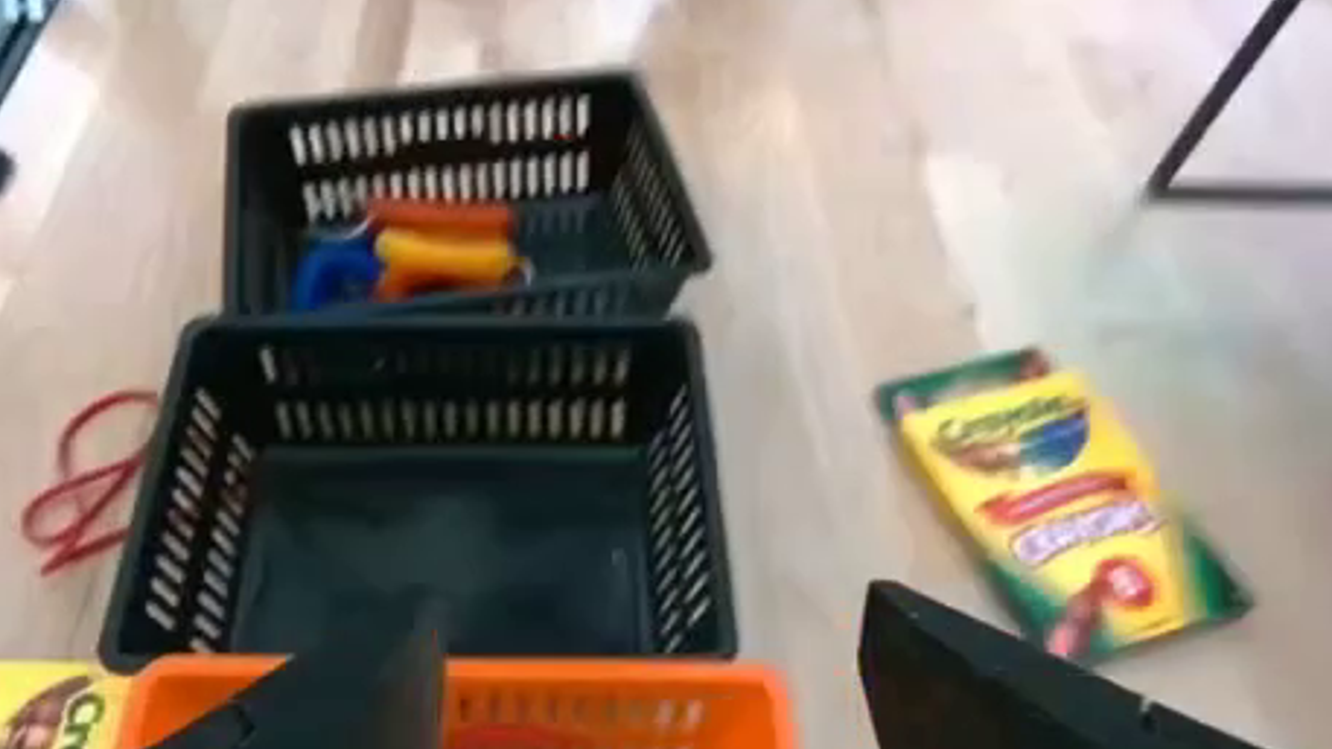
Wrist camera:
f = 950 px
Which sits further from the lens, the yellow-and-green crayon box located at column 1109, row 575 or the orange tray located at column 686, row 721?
The yellow-and-green crayon box is deeper.
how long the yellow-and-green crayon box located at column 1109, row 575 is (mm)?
112 mm or so.
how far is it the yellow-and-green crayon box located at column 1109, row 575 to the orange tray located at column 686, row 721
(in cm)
They're about 15.5 cm apart.
